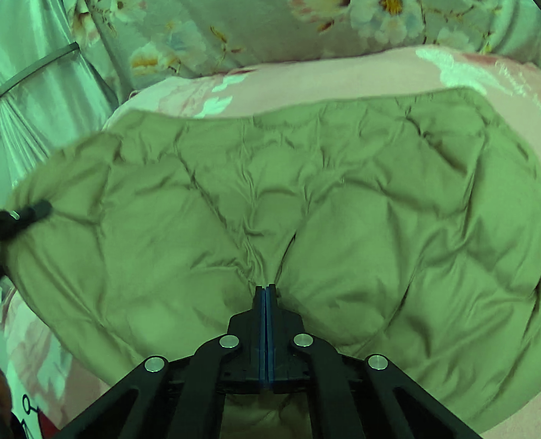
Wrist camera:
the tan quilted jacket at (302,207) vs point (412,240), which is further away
tan quilted jacket at (302,207)
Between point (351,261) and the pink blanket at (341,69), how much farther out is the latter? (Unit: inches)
12.1
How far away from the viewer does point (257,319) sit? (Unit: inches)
3.7
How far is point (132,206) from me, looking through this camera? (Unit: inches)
7.1
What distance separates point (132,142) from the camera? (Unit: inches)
9.6
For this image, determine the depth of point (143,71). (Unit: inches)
23.6
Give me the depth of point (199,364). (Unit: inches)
2.5
